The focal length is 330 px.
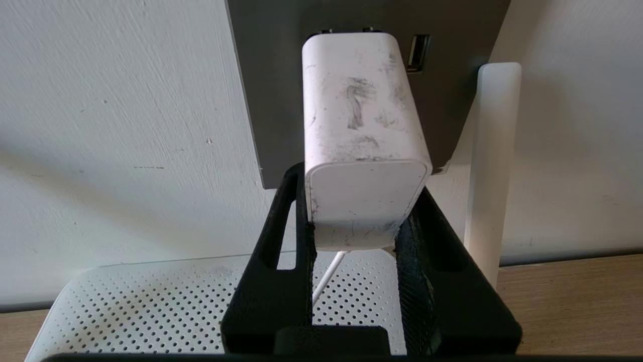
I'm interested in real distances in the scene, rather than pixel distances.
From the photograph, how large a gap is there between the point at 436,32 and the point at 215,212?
14.1cm

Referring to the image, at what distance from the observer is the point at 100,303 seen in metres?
0.20

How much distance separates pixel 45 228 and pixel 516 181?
273mm

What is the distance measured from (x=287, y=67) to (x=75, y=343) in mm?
197

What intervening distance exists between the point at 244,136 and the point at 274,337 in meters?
0.10

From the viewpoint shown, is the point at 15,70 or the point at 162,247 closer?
the point at 15,70

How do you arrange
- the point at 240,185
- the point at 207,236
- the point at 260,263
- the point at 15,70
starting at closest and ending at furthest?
the point at 260,263, the point at 15,70, the point at 240,185, the point at 207,236

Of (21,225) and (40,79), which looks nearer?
(40,79)

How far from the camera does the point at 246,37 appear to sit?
0.10 m

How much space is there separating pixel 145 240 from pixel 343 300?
0.413 feet

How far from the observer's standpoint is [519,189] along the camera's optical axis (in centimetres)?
19.4

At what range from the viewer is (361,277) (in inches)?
7.95

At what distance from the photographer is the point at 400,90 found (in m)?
0.09

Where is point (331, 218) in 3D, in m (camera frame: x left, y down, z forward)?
(-0.004, 0.011, 0.102)

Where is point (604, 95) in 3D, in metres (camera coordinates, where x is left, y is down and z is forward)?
(-0.133, -0.042, 0.150)

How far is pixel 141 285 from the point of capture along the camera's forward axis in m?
0.21

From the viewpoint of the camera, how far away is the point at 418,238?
0.292ft

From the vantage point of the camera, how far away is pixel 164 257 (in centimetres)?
21.3

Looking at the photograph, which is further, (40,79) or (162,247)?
(162,247)

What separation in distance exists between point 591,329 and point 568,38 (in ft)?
0.57

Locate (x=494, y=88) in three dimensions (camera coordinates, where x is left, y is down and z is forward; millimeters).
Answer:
(-64, -35, 118)

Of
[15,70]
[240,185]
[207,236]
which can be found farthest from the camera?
[207,236]

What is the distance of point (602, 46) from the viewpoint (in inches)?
5.18
